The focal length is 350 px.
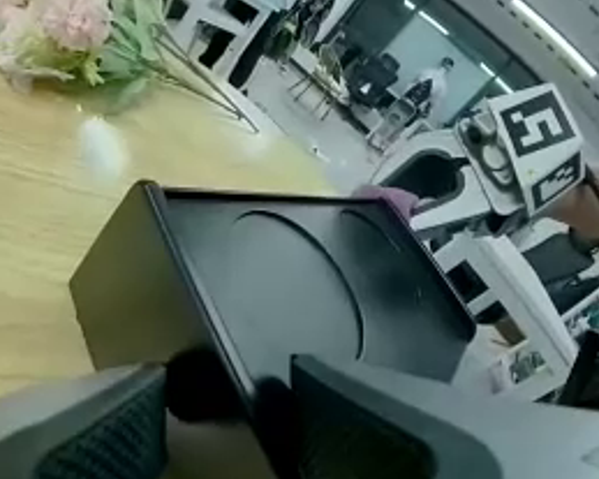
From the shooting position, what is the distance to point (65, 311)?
0.458ft

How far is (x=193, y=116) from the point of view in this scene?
0.332 meters

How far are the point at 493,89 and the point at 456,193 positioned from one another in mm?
5706

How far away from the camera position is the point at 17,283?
0.127 metres

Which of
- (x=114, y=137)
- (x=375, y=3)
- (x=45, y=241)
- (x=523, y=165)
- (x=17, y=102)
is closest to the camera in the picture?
(x=45, y=241)

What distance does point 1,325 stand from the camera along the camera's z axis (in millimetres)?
113

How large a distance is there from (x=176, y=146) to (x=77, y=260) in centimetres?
15.4

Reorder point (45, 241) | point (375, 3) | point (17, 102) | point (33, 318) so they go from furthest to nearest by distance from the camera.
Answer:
point (375, 3)
point (17, 102)
point (45, 241)
point (33, 318)

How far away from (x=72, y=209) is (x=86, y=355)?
0.280 ft

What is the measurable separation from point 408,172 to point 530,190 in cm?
11.3

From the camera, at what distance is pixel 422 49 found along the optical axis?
4869mm

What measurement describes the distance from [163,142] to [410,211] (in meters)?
0.230

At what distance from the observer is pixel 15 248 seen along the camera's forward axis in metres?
0.133

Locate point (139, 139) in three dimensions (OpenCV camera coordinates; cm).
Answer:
(-12.5, -7.9, 24.9)

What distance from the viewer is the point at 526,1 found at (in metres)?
3.145

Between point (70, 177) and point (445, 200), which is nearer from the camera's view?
point (70, 177)

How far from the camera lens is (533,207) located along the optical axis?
0.927 feet

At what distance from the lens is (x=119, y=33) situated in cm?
24.2

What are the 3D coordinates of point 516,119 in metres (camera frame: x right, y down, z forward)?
(0.192, -0.097, 0.279)

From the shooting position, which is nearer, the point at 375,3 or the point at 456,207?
the point at 456,207

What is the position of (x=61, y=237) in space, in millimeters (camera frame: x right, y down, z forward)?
(-124, 2, 157)

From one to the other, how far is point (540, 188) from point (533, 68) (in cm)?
596.0
